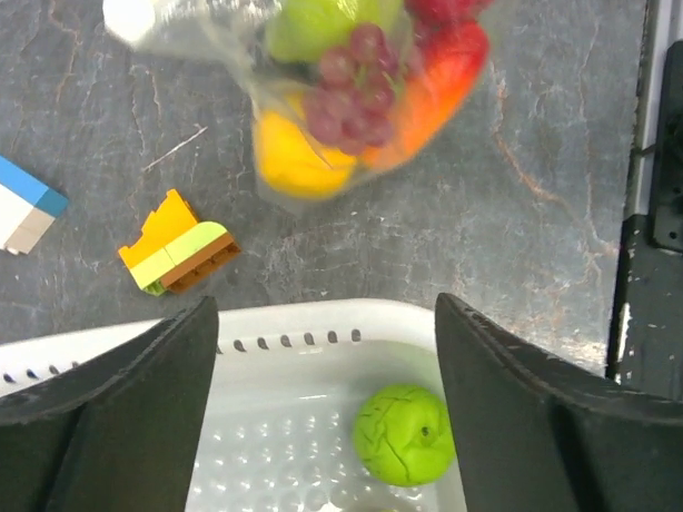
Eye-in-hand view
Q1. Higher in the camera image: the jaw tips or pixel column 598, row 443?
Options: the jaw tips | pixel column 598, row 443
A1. the jaw tips

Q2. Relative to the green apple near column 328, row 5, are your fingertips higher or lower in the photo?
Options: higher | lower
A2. lower

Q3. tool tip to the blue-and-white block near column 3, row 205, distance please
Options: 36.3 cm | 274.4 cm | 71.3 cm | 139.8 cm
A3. 36.3 cm

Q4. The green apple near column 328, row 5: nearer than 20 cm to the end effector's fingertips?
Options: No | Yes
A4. Yes

